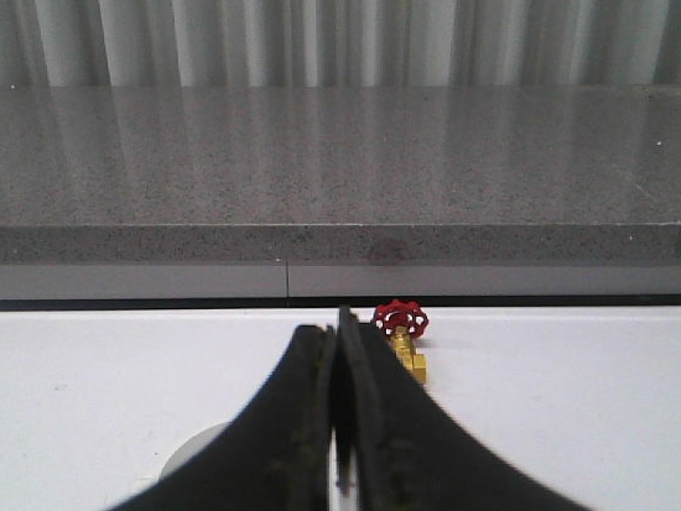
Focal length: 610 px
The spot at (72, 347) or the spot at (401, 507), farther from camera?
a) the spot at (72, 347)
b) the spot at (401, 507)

a

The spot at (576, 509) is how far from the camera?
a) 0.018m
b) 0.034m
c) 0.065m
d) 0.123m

c

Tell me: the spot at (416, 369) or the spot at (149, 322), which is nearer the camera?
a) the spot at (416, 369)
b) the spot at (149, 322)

a

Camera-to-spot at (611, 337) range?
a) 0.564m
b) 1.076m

a

